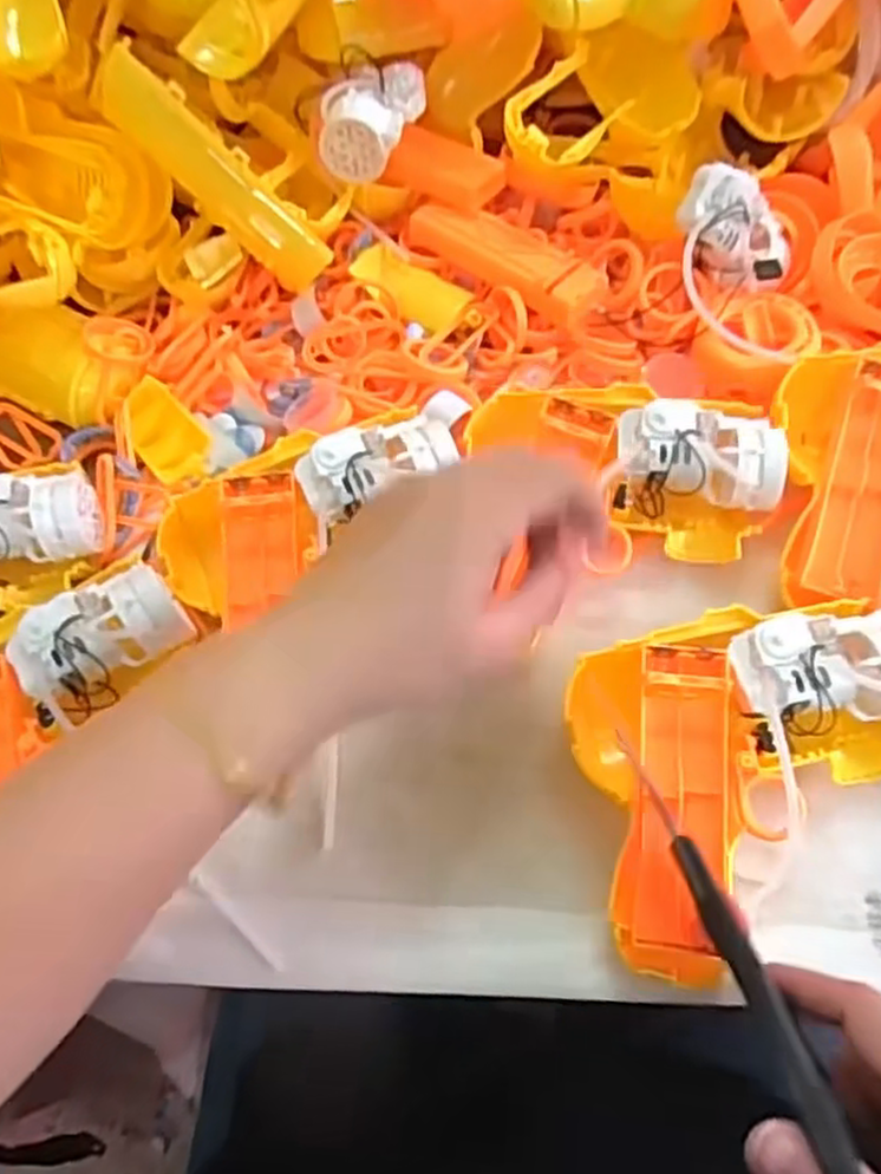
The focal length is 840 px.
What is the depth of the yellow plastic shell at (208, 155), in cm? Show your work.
Opposite edges: (99, 65), (316, 279)
Real span ≈ 14.6 cm
Apparent span = √((316 - 99)² + (279 - 65)²) = 305 px
Depth = focal length · real span / apparent span = 840 · 14.6 / 305 = 40.2 cm
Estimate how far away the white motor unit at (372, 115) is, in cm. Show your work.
Opposite edges: (369, 68), (369, 184)
Real span ≈ 6.0 cm
Apparent span = 184 - 68 = 116 px
Depth = focal length · real span / apparent span = 840 · 6.0 / 116 = 43.4 cm
